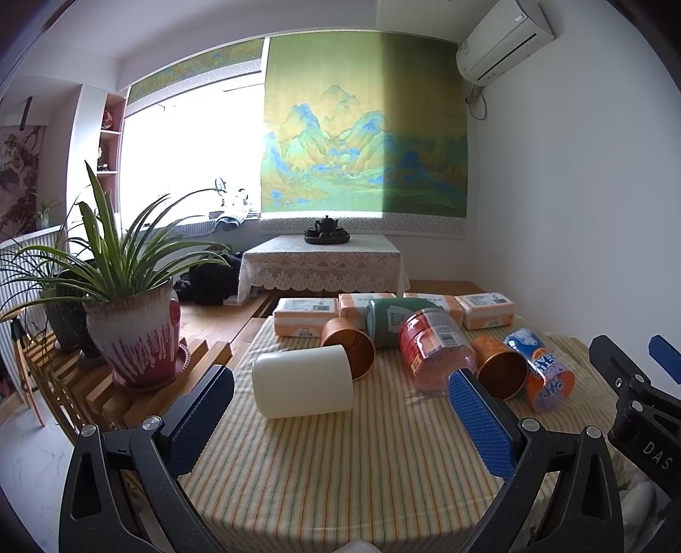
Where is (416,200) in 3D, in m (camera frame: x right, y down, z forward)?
(0.519, -0.621, 1.688)

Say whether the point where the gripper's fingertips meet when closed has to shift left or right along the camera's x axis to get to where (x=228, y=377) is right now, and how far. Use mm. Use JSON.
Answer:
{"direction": "left", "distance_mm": 49}

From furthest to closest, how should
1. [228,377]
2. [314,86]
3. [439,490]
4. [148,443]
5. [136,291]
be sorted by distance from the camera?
[314,86] > [136,291] > [439,490] > [228,377] > [148,443]

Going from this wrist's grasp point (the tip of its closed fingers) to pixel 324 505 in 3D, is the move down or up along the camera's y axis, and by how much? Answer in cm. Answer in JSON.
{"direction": "down", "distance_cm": 14.3}

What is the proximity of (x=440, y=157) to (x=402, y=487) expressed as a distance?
1.889m

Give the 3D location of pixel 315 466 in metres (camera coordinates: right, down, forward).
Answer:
(-0.024, 0.164, 0.203)

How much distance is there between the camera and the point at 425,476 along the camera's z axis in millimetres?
186

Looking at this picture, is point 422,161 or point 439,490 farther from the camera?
point 422,161

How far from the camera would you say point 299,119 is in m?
1.521

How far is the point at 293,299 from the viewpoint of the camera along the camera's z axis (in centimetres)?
48.8

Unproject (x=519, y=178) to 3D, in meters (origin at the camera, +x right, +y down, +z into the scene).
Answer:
(0.991, -0.623, 1.107)

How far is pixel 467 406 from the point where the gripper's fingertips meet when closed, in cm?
6.7

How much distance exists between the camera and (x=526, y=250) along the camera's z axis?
3.720ft

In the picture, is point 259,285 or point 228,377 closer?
point 228,377

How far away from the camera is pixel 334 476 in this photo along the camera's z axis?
0.631ft

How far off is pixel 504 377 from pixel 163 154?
3.365 meters

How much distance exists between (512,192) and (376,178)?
0.896 m

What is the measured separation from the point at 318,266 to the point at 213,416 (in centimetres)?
106.9

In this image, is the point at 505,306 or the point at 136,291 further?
the point at 505,306

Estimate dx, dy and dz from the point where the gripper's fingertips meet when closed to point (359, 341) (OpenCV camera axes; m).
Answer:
(0.023, 0.030, 0.198)

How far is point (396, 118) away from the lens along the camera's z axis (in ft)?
4.897

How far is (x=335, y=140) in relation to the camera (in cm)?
156.9

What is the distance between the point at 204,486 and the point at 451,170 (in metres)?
1.980

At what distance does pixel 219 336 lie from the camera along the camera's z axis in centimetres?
102.9

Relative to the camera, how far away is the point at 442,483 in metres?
0.176

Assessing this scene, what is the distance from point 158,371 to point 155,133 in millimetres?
3268

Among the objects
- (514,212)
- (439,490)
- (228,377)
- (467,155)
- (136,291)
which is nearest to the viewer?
(228,377)
